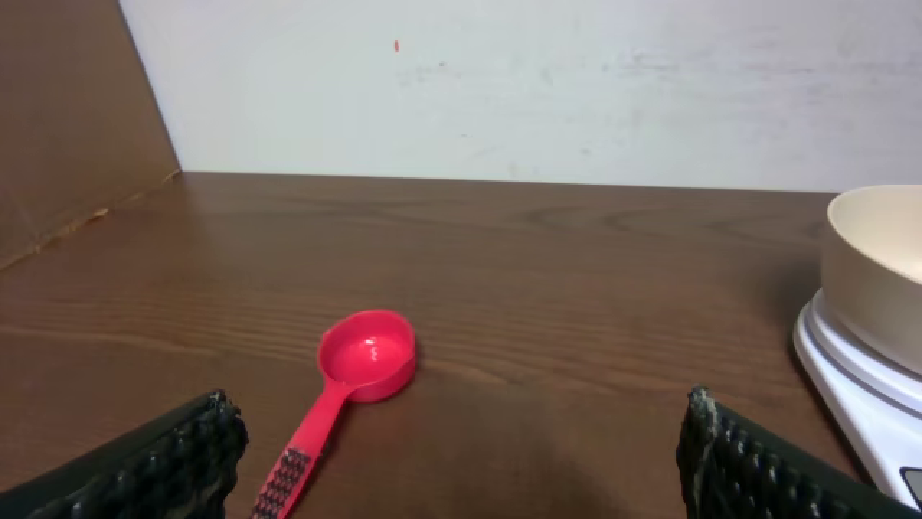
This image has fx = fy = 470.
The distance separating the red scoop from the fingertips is 0.246 m.
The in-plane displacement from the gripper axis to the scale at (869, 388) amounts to 0.237 m to the right and 0.114 m down.
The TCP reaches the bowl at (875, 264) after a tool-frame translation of 0.219 m to the right, 0.038 m down and 0.150 m forward.
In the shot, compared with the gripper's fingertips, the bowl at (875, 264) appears higher.
